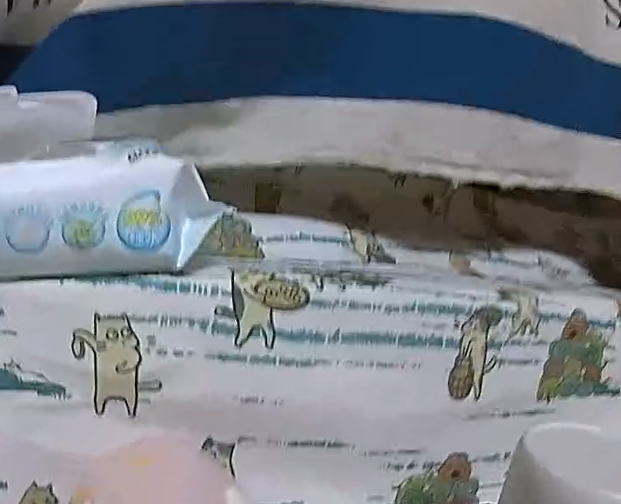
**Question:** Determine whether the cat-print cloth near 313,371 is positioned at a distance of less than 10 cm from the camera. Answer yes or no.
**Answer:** No.

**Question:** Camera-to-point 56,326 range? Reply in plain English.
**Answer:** In this image, the depth of point 56,326 is roughly 21.9 cm.

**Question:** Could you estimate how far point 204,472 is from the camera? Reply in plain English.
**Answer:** From the viewpoint of this photo, point 204,472 is 19.7 cm away.

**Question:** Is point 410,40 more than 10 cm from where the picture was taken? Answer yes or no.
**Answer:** Yes.

